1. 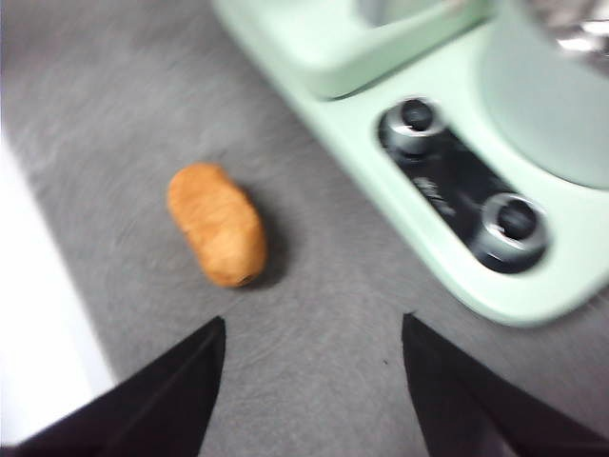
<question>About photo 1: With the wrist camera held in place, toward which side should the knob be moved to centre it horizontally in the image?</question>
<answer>left</answer>
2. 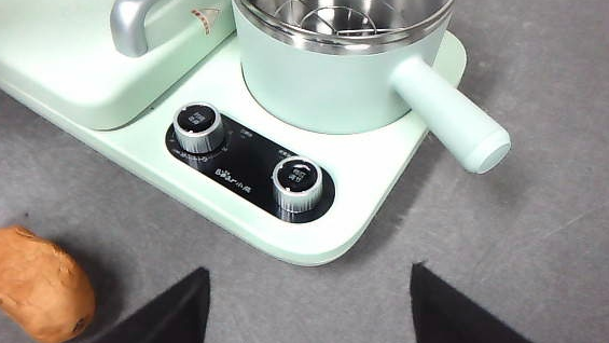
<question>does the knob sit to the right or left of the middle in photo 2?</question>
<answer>left</answer>
